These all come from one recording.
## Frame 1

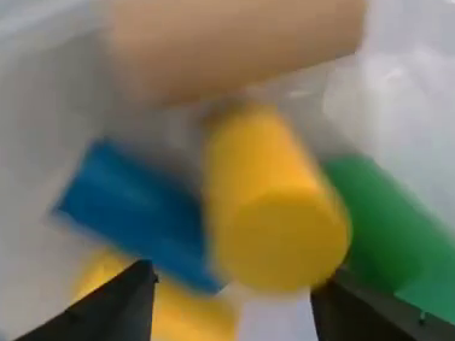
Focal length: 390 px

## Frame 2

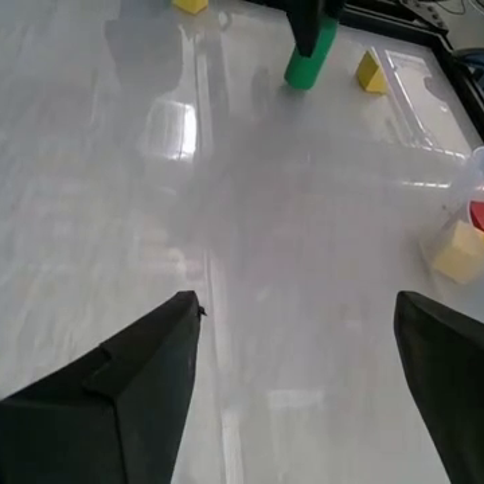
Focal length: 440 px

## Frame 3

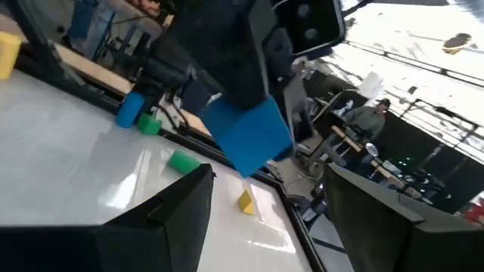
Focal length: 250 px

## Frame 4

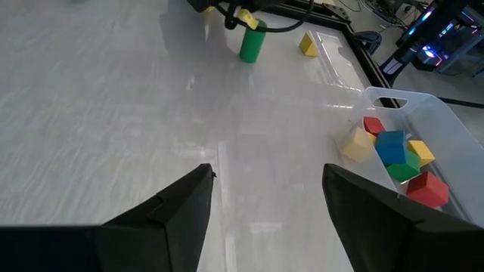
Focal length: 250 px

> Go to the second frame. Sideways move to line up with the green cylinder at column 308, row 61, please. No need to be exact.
Right: 42mm
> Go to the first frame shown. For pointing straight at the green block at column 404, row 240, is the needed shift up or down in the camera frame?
Up
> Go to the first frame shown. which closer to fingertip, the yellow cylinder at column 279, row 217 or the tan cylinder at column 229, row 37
The yellow cylinder
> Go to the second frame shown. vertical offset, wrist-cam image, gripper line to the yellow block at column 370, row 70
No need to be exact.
Up: 63mm
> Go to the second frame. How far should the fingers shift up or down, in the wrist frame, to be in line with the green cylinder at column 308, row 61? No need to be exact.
Up: 70mm
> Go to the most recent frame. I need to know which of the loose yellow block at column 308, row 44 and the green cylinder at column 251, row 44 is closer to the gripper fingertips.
The green cylinder
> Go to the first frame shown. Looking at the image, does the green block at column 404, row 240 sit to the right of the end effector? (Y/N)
Y
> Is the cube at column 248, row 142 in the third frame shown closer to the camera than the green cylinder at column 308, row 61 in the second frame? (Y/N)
Y
